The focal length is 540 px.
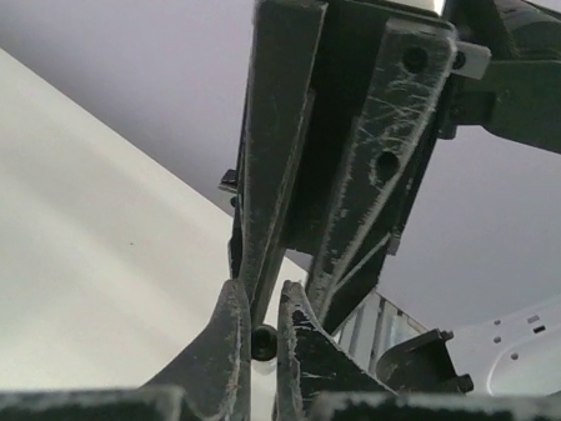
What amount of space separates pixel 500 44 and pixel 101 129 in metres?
0.550

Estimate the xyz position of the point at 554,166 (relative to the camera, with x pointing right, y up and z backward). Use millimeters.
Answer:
(326, 52, -643)

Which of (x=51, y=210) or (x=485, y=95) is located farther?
(x=51, y=210)

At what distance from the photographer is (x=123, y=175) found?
633 millimetres

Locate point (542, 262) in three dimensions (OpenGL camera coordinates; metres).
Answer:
(0.335, -0.067, -0.685)

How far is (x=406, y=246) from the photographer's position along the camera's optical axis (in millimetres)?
720

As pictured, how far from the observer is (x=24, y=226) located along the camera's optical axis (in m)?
0.480

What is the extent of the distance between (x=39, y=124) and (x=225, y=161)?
237 mm

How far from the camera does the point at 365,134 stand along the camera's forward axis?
16.3 cm

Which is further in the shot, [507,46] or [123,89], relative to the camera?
[123,89]

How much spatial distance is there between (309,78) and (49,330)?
34.0 centimetres

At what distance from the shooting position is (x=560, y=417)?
3.3cm

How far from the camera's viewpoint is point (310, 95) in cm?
16.7

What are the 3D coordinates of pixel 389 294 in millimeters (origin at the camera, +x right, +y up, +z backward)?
(151, -117, -749)

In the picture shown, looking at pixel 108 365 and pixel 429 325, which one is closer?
pixel 108 365

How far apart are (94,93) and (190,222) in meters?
0.253

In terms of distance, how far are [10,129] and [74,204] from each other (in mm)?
120

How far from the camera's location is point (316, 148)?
0.176 meters

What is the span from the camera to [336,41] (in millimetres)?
165

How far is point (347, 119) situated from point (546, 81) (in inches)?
4.87

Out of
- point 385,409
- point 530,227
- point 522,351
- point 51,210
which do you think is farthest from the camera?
point 530,227

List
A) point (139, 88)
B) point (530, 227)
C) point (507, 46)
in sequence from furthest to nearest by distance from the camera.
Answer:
point (139, 88) → point (530, 227) → point (507, 46)

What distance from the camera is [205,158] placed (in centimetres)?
73.6
